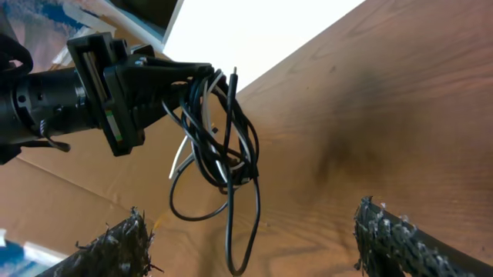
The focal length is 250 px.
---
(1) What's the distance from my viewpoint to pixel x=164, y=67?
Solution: 20 cm
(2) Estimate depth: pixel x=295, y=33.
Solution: 69 cm
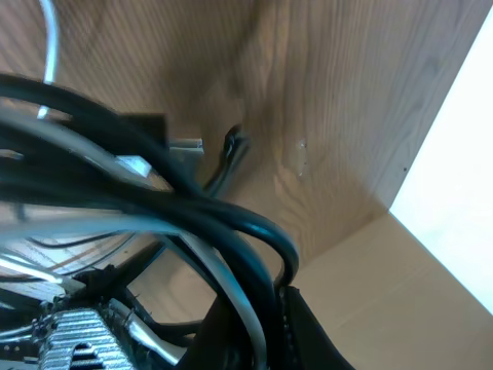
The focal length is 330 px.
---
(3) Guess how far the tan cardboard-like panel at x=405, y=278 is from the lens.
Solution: 82 cm
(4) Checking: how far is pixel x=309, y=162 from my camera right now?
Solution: 48 cm
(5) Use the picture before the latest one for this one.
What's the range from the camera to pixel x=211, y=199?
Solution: 63 cm
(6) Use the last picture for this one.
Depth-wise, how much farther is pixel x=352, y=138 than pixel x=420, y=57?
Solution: 6 cm
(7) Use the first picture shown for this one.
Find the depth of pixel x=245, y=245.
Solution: 40 cm
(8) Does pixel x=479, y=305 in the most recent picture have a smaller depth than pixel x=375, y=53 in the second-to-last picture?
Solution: no
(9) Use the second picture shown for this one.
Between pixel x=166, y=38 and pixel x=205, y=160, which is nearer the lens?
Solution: pixel x=166, y=38
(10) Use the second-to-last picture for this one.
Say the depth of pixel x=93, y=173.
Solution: 88 cm
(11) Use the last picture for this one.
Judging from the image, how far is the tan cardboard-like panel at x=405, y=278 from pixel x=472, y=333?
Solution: 18 cm
